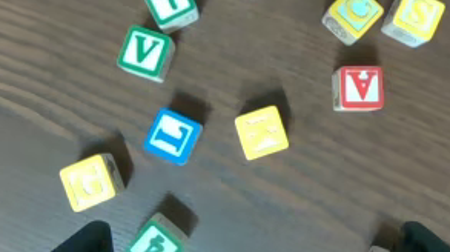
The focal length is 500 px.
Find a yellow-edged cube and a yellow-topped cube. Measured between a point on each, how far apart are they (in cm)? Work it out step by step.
Yellow-edged cube: at (89, 179), depth ≈ 33.3 cm
Yellow-topped cube: at (261, 129), depth ≈ 34.0 cm
Offset across the image ≈ 11.9 cm
Depth offset = 34.0 − 33.3 = 0.7 cm
Straight-line distance = √(offset across the image² + depth offset²) = √(11.9² + 0.7²) = 11.9 cm
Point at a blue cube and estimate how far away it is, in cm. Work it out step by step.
Position in the image: (172, 137)
Edges: (152, 128), (193, 147)
Size in pixels = √((193 − 152)² + (147 − 128)²) = 45 px
Actual size ≈ 3.0 cm
Depth = focal length × actual size ÷ size in pixels = 500 × 3.0 ÷ 45 = 33.3 cm
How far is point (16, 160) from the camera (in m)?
0.36
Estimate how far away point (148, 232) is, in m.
0.33
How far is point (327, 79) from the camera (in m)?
0.38
